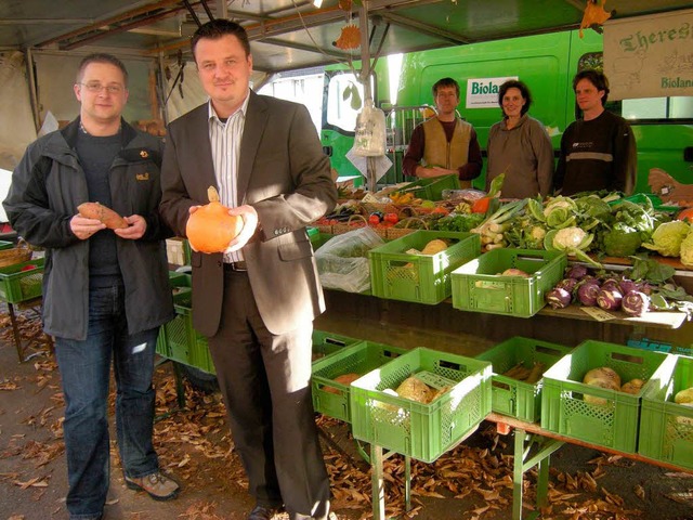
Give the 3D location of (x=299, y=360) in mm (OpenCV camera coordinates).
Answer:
(-217, 462, 2773)

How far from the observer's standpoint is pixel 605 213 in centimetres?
331

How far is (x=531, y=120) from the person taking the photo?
5.34 m

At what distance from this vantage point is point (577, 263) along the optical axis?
10.5 ft

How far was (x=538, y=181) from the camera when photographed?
5.37 meters

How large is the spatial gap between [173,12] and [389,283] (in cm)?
382

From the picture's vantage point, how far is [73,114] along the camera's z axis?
23.8 feet

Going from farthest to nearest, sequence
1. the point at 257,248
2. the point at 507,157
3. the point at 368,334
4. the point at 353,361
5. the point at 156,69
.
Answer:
1. the point at 156,69
2. the point at 507,157
3. the point at 368,334
4. the point at 353,361
5. the point at 257,248

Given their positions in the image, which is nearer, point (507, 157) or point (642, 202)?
point (642, 202)

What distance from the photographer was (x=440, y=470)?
11.8 ft

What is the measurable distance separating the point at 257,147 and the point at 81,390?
1492 millimetres

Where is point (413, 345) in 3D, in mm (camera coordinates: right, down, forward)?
(441, 563, 3982)

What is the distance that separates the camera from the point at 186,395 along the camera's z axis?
190 inches

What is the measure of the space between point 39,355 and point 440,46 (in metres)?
5.54

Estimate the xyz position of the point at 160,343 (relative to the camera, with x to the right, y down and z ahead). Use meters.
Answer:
(-1.29, 0.58, 4.17)

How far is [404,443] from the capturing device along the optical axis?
2.53 m

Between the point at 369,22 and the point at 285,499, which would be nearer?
the point at 285,499

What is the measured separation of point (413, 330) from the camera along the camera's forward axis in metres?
3.96

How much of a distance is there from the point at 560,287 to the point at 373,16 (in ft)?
12.2

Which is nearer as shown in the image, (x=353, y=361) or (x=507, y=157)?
(x=353, y=361)

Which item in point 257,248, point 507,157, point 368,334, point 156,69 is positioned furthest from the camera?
point 156,69

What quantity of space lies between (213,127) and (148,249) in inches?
31.0

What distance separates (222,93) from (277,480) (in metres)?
1.89
